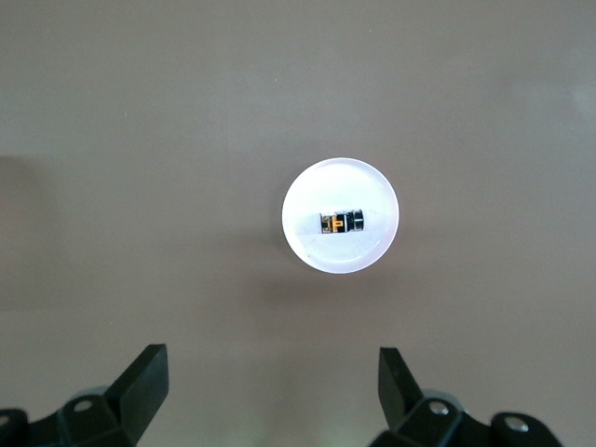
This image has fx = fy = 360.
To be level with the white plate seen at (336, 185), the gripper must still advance 16.8 in.
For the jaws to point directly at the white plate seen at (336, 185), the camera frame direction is up.
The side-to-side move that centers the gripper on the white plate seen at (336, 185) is 2.9 in to the right.
